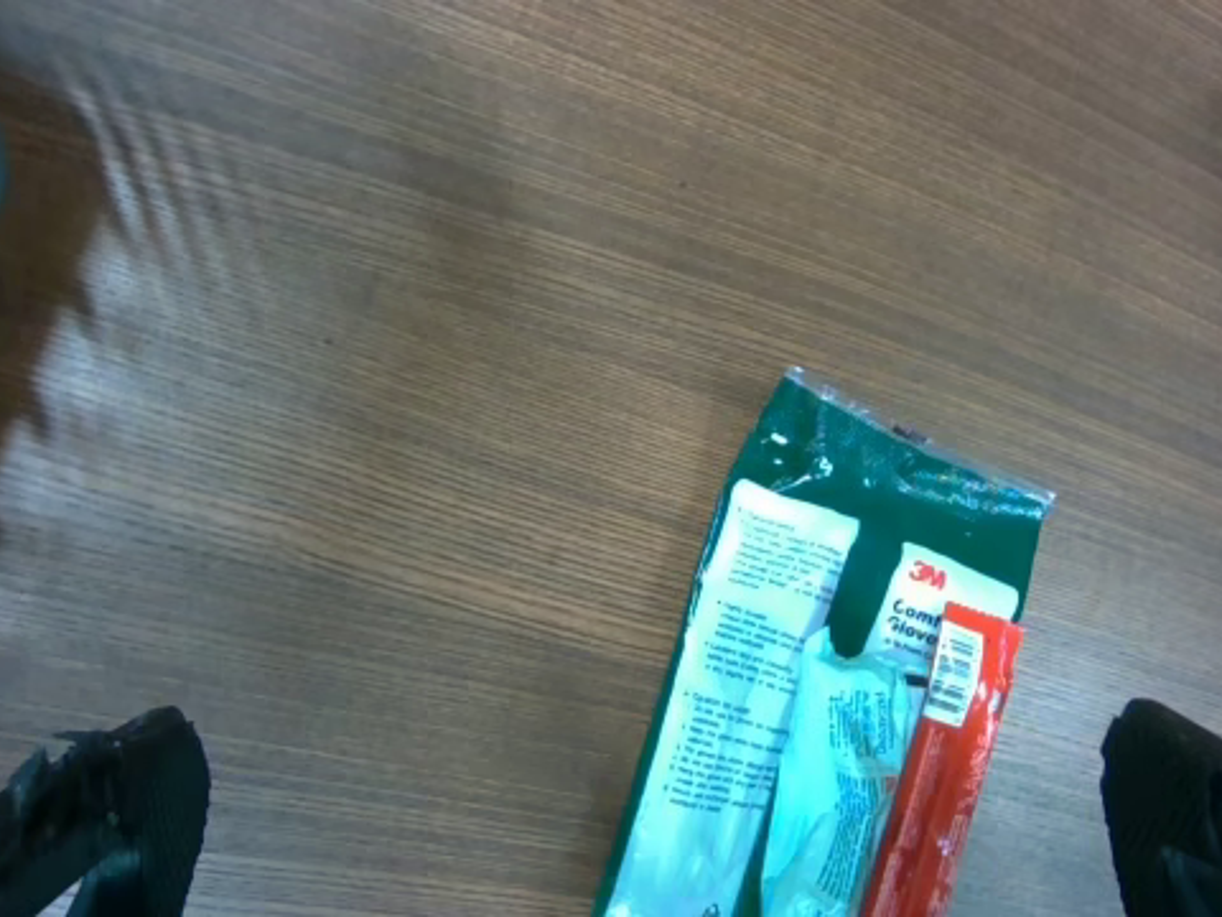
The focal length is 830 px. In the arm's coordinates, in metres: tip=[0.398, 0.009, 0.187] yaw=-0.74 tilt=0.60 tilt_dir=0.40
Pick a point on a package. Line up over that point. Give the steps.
Package: pixel (981, 640)
Spot straight below the gripper: (514, 601)
Error right in the picture ~ 0.180 m
Error up in the picture ~ -0.017 m
Picture right, in the arm's axes = (cos(yaw), sin(yaw)) = (cos(-0.74), sin(-0.74)) = (0.738, -0.674)
Picture up, in the arm's axes = (-sin(yaw), cos(yaw)) = (0.674, 0.738)
Move = error right * picture right + error up * picture up = 0.180 * (0.738, -0.674) + (-0.017) * (0.674, 0.738) = (0.121, -0.134) m
New position = tip + move = (0.398, 0.009) + (0.121, -0.134) = (0.519, -0.125) m
Distance to move = sqrt(0.121**2 + (-0.134)**2) = 0.181 m
Lined up before the move (within 0.02 m)? 0.181 >= 0.02, so no
